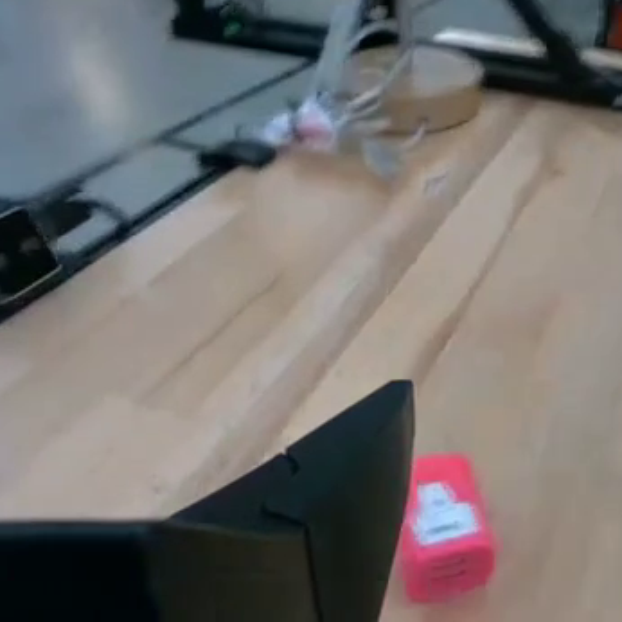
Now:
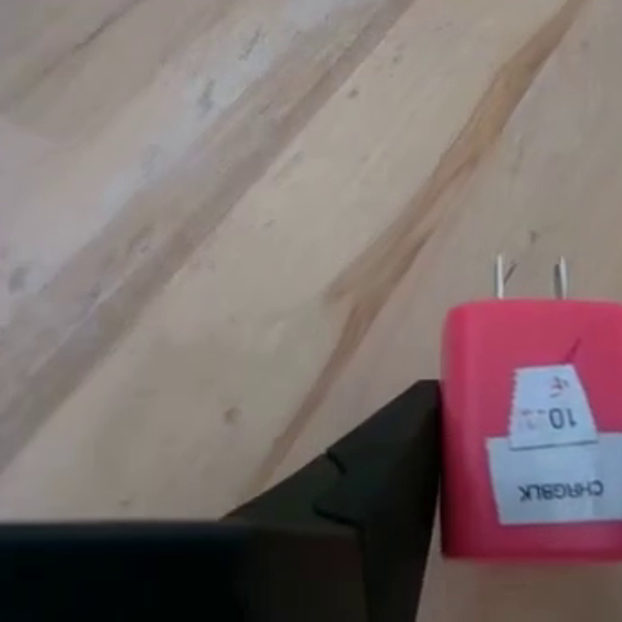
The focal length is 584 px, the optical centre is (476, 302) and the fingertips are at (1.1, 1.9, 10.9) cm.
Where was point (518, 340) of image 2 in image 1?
[420, 474]
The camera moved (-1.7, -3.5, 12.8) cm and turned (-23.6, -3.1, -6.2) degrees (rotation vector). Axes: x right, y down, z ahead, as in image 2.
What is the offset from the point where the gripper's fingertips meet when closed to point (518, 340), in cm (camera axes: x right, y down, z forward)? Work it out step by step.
In image 1: (420, 474)
Lens distortion: small
Corrected for the turn = (420, 474) rotated by (23.6, 3.1, 6.2) degrees = (449, 223)
Shift in y = 223 − 340 = -117 px
Pixels from centre = 223 − 302 = -79 px
Depth = (focal length × move down − pixels from centre × move ahead) / shift = (584 × (-3.5) − (-79) × 12.8) / (-117) = (-2044 − (-1011.2)) / (-117) = -1032.8 / (-117) = 8.8 cm
Right of the camera = (x − centre x) × depth / focal length = (518 − 476) × 8.8 / 584 = 0.6 cm
Down from the camera = (y − centre y) × depth / focal length = (340 − 302) × 8.8 / 584 = 0.6 cm
Offset = (right, down, depth) − fingertips = (0.6, 0.6, 8.8) − (1.1, 1.9, 10.9) = (-0.5, -1.3, -2.1) cm
Would the fingertips close on that exact spot? no
